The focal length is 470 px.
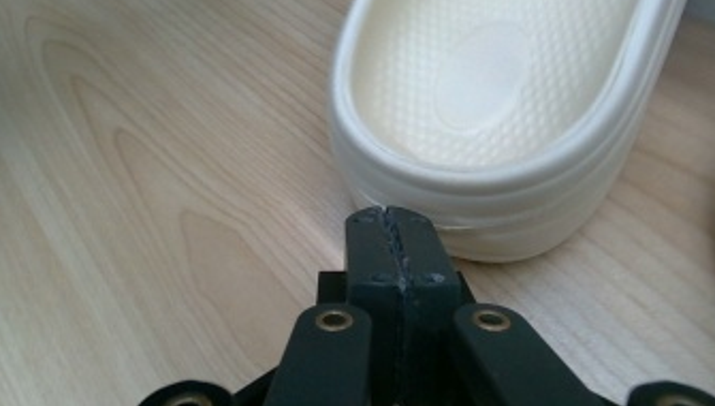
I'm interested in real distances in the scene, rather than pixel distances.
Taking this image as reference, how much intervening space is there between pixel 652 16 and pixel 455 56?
60mm

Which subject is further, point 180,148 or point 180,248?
point 180,148

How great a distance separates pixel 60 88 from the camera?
0.720ft

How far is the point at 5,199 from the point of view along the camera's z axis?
191 millimetres

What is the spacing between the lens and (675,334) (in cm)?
12.4

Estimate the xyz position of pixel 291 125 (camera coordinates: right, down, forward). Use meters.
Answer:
(-0.026, -0.030, 0.183)

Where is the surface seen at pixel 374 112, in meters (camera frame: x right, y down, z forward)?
(0.005, -0.026, 0.136)

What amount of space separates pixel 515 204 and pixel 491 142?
2.9 centimetres

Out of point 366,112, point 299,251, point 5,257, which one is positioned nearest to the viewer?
point 366,112

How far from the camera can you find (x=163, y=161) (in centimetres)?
18.6

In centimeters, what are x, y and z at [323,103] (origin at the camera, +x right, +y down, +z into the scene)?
(-1.4, -3.9, 18.5)

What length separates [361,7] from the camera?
0.15 metres

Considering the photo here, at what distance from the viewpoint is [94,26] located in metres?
0.24

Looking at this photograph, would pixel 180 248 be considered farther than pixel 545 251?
Yes

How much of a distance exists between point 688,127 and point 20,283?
241mm

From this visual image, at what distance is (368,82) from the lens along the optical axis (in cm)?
14.2

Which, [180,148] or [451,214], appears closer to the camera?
[451,214]

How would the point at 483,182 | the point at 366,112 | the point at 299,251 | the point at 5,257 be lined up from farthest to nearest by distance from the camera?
the point at 5,257, the point at 299,251, the point at 366,112, the point at 483,182

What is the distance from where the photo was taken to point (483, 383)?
0.06 metres

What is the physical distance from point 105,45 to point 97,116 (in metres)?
0.05

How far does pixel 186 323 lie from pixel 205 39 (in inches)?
5.31

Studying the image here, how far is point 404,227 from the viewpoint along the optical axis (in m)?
0.10

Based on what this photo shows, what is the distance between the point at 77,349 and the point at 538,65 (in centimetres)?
17.2
